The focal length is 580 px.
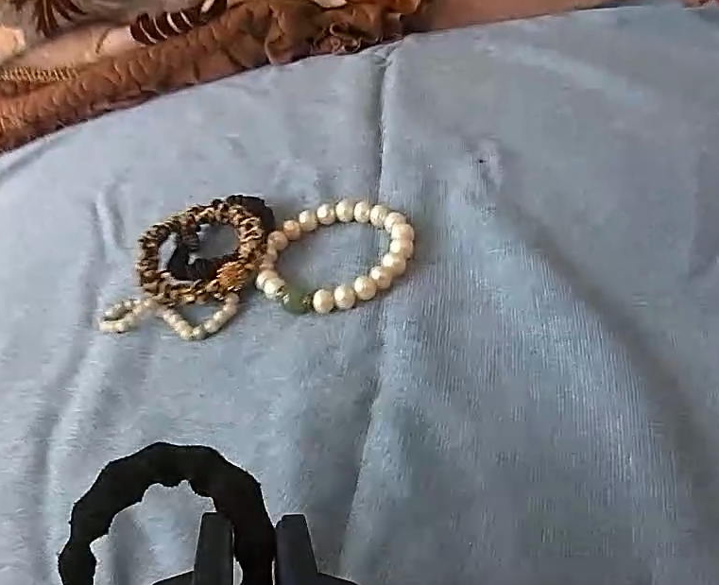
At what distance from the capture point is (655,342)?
0.19 meters

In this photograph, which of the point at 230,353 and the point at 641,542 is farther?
the point at 230,353

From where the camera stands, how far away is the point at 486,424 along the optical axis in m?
0.18

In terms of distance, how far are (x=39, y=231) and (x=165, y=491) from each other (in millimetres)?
247

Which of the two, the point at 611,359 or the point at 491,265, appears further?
the point at 491,265

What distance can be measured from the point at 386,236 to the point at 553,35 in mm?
252

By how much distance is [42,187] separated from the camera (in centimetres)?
40.0

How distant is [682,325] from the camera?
19.2 cm

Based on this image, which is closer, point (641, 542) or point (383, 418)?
point (641, 542)

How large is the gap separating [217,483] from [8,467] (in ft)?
0.49

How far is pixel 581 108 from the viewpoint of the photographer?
1.007ft

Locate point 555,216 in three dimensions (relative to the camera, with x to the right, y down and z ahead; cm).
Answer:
(8.7, -3.5, 24.6)

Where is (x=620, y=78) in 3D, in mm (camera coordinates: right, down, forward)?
(168, -137, 324)

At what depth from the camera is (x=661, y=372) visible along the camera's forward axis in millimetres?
181

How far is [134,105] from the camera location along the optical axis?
48.1 centimetres

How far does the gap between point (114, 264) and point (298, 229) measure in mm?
107

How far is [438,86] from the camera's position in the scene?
35.7cm

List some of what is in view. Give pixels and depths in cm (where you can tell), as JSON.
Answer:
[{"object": "leopard-print scrunchie", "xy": [198, 251], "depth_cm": 28.3}, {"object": "black scrunchie", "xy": [104, 521]}, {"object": "pearl bracelet", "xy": [350, 266]}]
